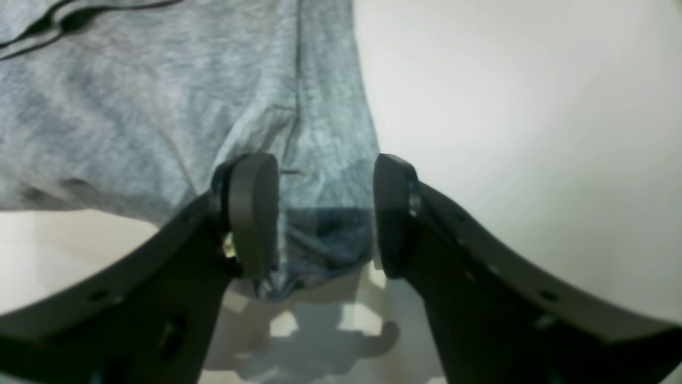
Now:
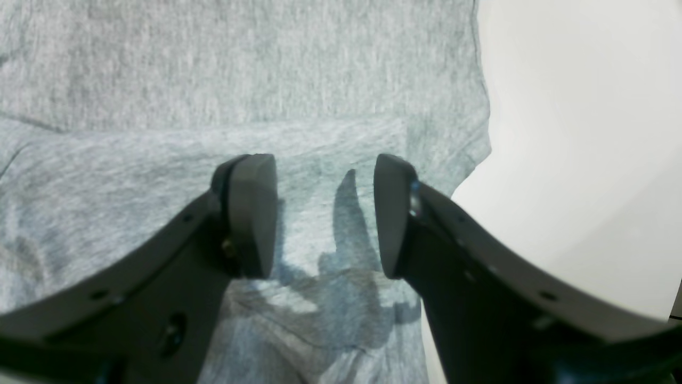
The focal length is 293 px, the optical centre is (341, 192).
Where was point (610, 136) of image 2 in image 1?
out of view
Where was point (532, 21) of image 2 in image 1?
out of view
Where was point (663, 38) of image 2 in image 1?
out of view
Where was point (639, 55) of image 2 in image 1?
out of view
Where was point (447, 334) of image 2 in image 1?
on the gripper
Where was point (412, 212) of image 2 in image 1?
on the gripper
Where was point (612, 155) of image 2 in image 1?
out of view
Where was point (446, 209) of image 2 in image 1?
on the gripper
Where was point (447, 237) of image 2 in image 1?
on the gripper
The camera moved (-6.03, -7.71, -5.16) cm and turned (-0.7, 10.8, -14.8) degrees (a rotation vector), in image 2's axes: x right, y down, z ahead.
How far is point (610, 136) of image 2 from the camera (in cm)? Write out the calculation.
Same point in image 1: out of view, so can't triangulate
Estimated depth: about 12.9 cm
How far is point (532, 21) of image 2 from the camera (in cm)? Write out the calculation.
Same point in image 1: out of view, so can't triangulate
Estimated depth: about 11.8 cm
